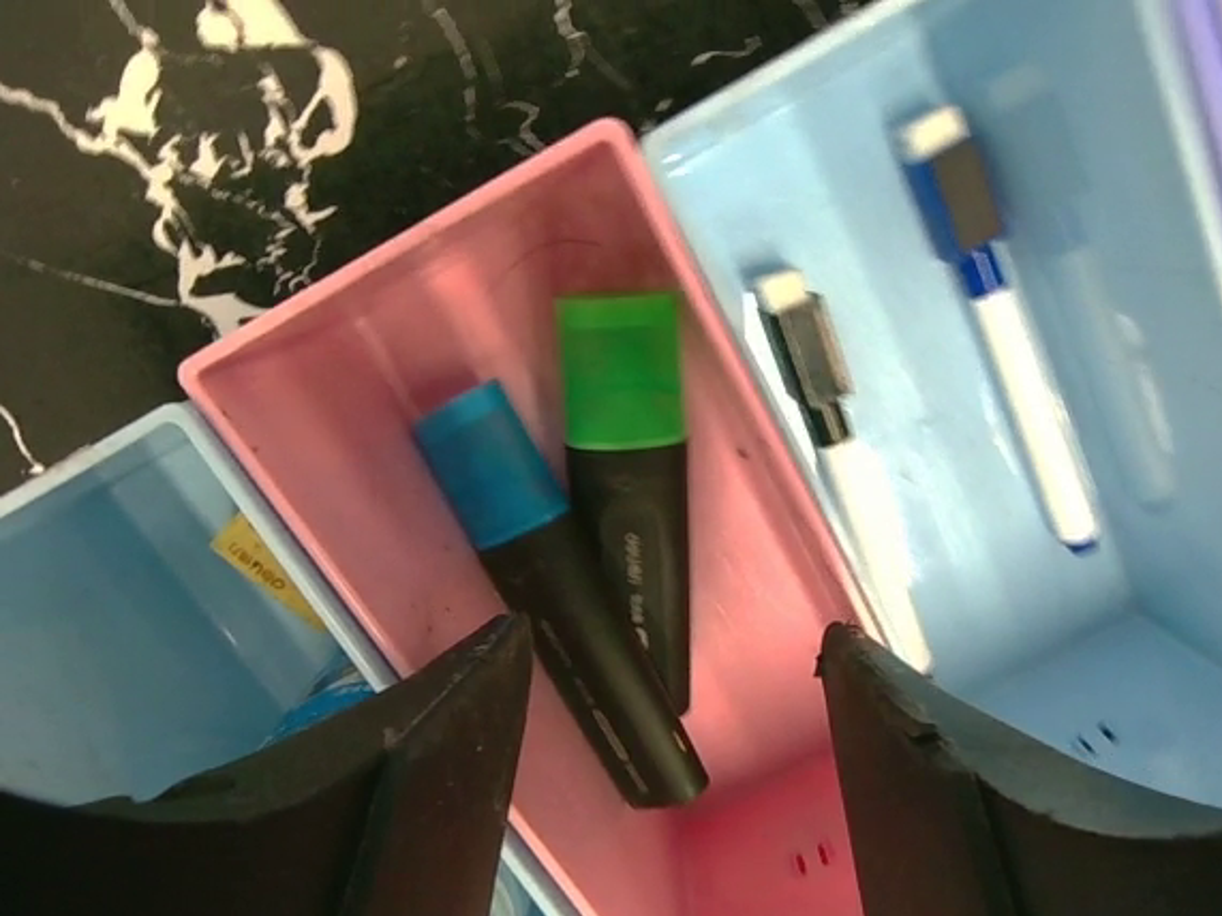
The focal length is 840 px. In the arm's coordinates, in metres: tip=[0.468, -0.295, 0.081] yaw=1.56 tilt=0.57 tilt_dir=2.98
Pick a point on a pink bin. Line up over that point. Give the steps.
Pink bin: at (724, 899)
Where the gripper would land: (661, 548)
Gap right in the image ≈ 0.014 m
Gap up in the image ≈ -0.087 m
Image right, in the arm's axes = (cos(yaw), sin(yaw)) = (cos(1.56), sin(1.56)) = (0.011, 1.000)
Image up, in the arm's axes = (-sin(yaw), cos(yaw)) = (-1.000, 0.011)
Move = gap right · image right + gap up · image up = 0.014 · (0.011, 1.000) + (-0.087) · (-1.000, 0.011) = (0.087, 0.013) m
New position = tip + move = (0.468, -0.295) + (0.087, 0.013) = (0.555, -0.282) m
Length of the move = √(0.087² + 0.013²) = 0.088 m
Already lined up (within 0.02 m)? 0.088 ≥ 0.02, so no
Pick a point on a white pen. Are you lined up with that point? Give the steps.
White pen: at (792, 311)
Where the gripper would land: (661, 548)
Gap right in the image ≈ 0.028 m
Gap up in the image ≈ 0.052 m
Image right, in the arm's axes = (cos(yaw), sin(yaw)) = (cos(1.56), sin(1.56)) = (0.011, 1.000)
Image up, in the arm's axes = (-sin(yaw), cos(yaw)) = (-1.000, 0.011)
Move = gap right · image right + gap up · image up = 0.028 · (0.011, 1.000) + 0.052 · (-1.000, 0.011) = (-0.052, 0.029) m
New position = tip + move = (0.468, -0.295) + (-0.052, 0.029) = (0.416, -0.266) m
Length of the move = √((-0.052)² + 0.029²) = 0.060 m
Lined up (within 0.02 m)? 0.060 ≥ 0.02, so no
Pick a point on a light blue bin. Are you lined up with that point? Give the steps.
Light blue bin: at (1178, 653)
Where the gripper would land: (661, 548)
Gap right in the image ≈ 0.128 m
Gap up in the image ≈ -0.029 m
Image right, in the arm's axes = (cos(yaw), sin(yaw)) = (cos(1.56), sin(1.56)) = (0.011, 1.000)
Image up, in the arm's axes = (-sin(yaw), cos(yaw)) = (-1.000, 0.011)
Move = gap right · image right + gap up · image up = 0.128 · (0.011, 1.000) + (-0.029) · (-1.000, 0.011) = (0.030, 0.128) m
New position = tip + move = (0.468, -0.295) + (0.030, 0.128) = (0.498, -0.167) m
Length of the move = √(0.030² + 0.128²) = 0.131 m
Lined up (within 0.02 m)? 0.131 ≥ 0.02, so no
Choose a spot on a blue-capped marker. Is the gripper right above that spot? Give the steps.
Blue-capped marker: at (944, 161)
Where the gripper would land: (661, 548)
Gap right in the image ≈ 0.059 m
Gap up in the image ≈ 0.084 m
Image right, in the arm's axes = (cos(yaw), sin(yaw)) = (cos(1.56), sin(1.56)) = (0.011, 1.000)
Image up, in the arm's axes = (-sin(yaw), cos(yaw)) = (-1.000, 0.011)
Move = gap right · image right + gap up · image up = 0.059 · (0.011, 1.000) + 0.084 · (-1.000, 0.011) = (-0.083, 0.060) m
New position = tip + move = (0.468, -0.295) + (-0.083, 0.060) = (0.385, -0.235) m
Length of the move = √((-0.083)² + 0.060²) = 0.102 m
Lined up (within 0.02 m)? 0.102 ≥ 0.02, so no
